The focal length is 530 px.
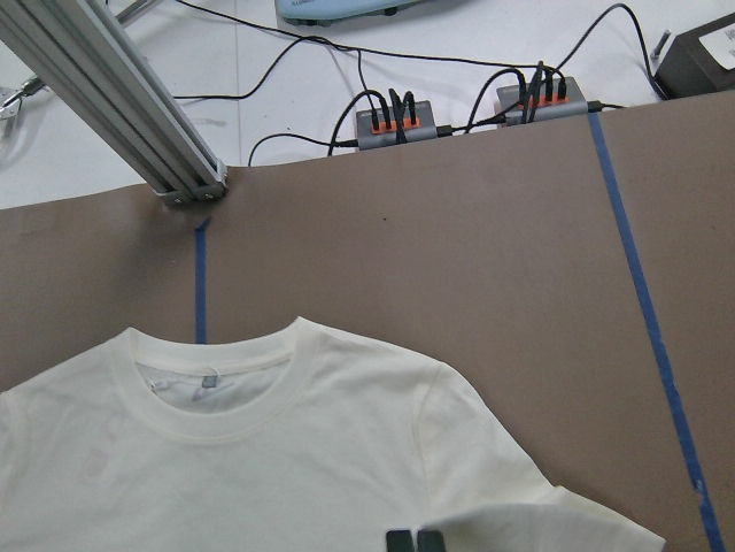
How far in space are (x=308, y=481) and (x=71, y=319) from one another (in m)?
0.282

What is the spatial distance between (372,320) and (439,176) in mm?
158

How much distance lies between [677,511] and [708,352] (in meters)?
0.129

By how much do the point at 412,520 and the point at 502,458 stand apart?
8.6 centimetres

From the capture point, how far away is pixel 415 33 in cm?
71.2

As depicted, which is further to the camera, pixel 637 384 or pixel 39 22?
pixel 637 384

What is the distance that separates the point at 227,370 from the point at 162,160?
7.77 inches

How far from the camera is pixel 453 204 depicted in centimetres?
51.1

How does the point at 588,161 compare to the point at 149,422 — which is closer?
the point at 149,422

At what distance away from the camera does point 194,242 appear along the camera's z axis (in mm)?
529

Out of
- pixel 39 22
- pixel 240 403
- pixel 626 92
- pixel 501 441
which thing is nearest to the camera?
pixel 39 22

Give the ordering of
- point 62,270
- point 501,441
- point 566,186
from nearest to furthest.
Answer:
point 501,441, point 566,186, point 62,270

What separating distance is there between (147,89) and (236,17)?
43.4cm

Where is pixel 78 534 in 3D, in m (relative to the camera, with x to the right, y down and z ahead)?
(-0.245, 0.219, 0.446)

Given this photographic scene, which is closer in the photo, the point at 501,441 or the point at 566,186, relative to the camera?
the point at 501,441

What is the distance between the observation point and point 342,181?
1.749ft

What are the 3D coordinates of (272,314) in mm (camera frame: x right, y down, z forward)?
(-90, 38, 495)

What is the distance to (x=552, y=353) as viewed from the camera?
0.453 meters

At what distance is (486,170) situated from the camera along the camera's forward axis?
0.518 metres

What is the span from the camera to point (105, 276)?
0.529m

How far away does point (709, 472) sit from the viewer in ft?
1.340

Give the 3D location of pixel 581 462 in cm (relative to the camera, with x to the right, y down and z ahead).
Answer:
(16.9, 15.0, 42.2)

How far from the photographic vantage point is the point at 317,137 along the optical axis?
2.221 ft
